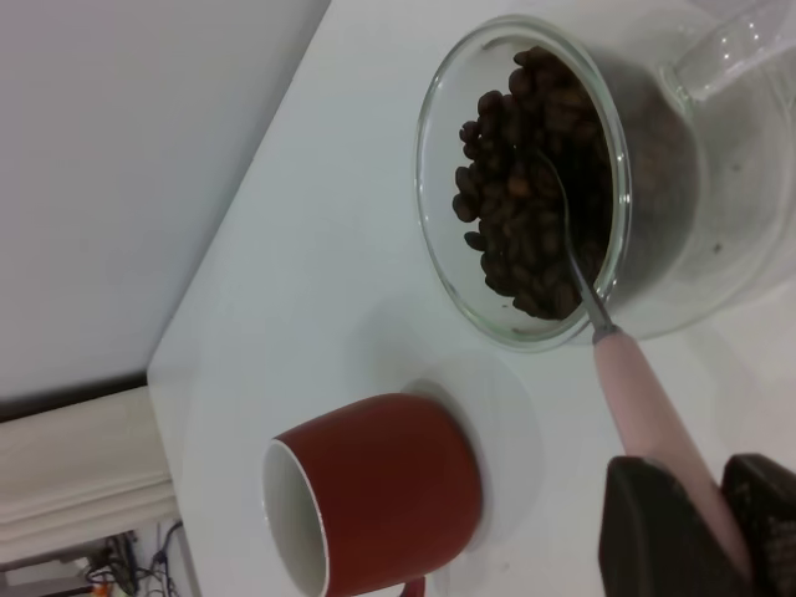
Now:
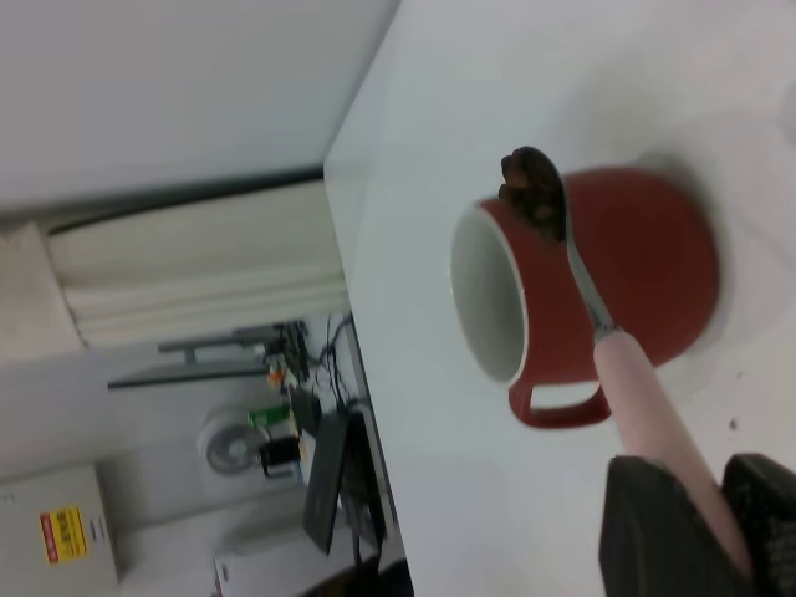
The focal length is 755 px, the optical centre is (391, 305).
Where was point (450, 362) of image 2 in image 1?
[280, 566]
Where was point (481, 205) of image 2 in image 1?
[284, 440]
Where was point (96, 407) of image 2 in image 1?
out of view
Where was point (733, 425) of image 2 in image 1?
out of view
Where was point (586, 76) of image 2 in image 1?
[366, 317]
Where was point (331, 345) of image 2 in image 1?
[162, 552]
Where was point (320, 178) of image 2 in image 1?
[144, 385]
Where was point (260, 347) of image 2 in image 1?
[83, 561]
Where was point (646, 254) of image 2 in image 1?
[419, 473]
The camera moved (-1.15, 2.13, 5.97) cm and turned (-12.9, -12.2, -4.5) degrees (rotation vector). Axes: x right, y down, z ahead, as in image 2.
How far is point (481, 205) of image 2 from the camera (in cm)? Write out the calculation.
In image 1: (284, 440)
Lens distortion: small
Corrected for the turn = (284, 440) rotated by (12.9, 12.2, 4.5) degrees = (443, 265)
Disparity in y = 265 − 205 = 60 px
Pixels from centre = 265 − 305 = -40 px
Depth = (focal length × move down − pixels from centre × move ahead) / disparity = (755 × 2.13 − (-40) × 5.97) / 60 = (1608.15 − (-238.8)) / 60 = 1846.95 / 60 = 30.8 cm
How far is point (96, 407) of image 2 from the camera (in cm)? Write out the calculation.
In image 1: out of view, so can't triangulate
Depth by eye ≈ 259.1 cm
